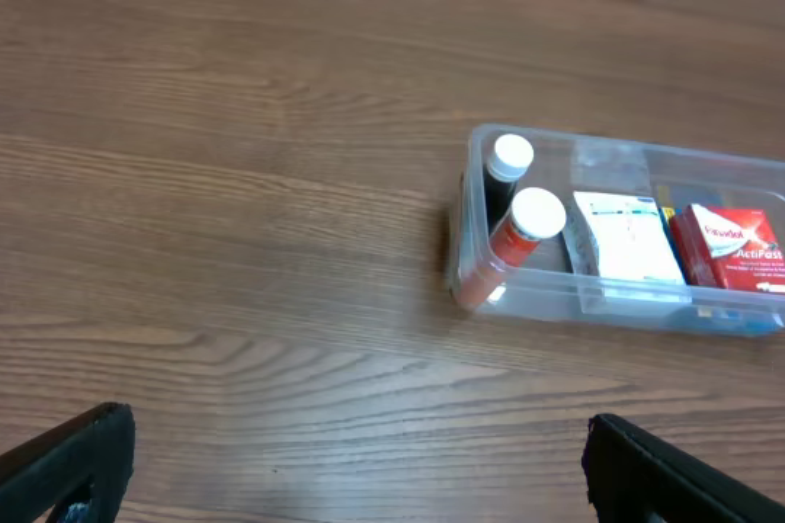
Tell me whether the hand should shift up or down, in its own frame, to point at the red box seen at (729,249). For pointing at the red box seen at (729,249), the required vertical shift in the tool frame is down.
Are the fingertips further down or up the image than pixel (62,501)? In the image, the fingertips appear further up.
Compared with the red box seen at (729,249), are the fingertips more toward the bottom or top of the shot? The fingertips are nearer the bottom of the shot than the red box seen at (729,249).
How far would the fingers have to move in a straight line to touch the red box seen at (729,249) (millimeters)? Distance from the claw tips to the red box is estimated at 425 mm.
